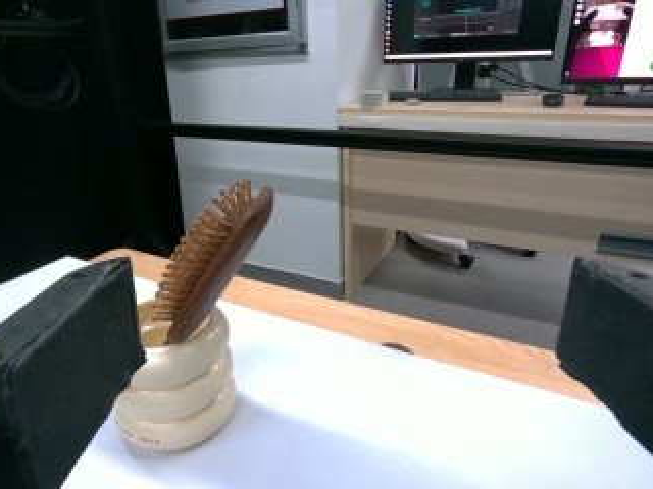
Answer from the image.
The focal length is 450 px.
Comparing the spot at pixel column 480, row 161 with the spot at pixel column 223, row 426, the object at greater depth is the spot at pixel column 480, row 161.
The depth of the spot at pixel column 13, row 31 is 1.2 meters.
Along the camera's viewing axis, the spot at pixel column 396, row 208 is 1.6 meters out.
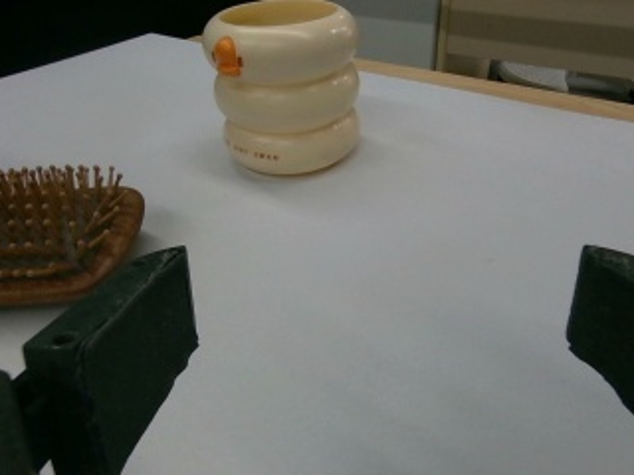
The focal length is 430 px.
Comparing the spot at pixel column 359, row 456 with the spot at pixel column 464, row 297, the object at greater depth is the spot at pixel column 464, row 297.
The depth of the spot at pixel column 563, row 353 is 0.2 meters.
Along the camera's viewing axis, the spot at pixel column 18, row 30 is 1.2 meters out.
